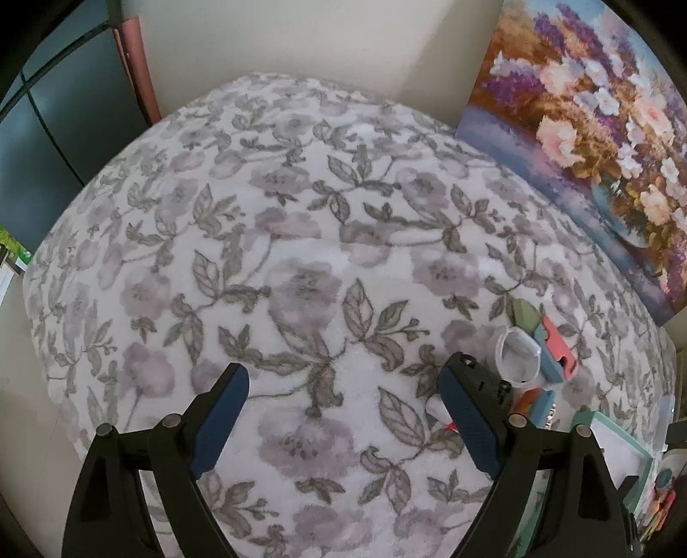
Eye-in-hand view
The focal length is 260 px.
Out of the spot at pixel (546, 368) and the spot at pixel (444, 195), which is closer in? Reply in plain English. Comparing the spot at pixel (546, 368) with the spot at pixel (444, 195), the nearer to the camera is the spot at pixel (546, 368).
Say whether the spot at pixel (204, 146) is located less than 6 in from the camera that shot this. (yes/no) No
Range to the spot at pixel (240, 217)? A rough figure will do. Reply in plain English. The range from the camera to the spot at pixel (240, 217) is 10 in.
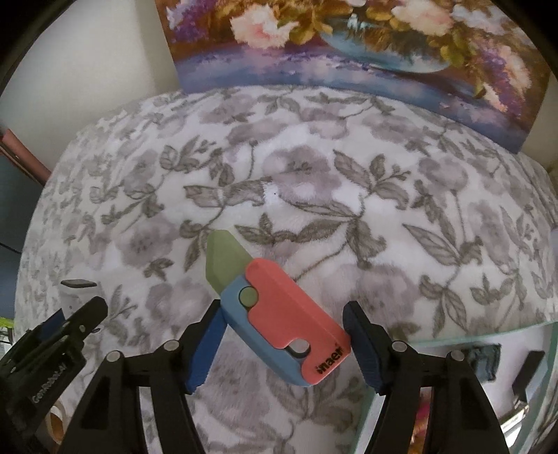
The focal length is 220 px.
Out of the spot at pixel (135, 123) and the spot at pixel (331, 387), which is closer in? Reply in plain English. Comparing the spot at pixel (135, 123) with the spot at pixel (331, 387), the nearer to the camera is the spot at pixel (331, 387).
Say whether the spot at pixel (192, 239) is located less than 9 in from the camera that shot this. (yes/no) Yes
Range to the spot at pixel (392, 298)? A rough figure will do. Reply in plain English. The range from the camera to the spot at pixel (392, 298) is 6 in.
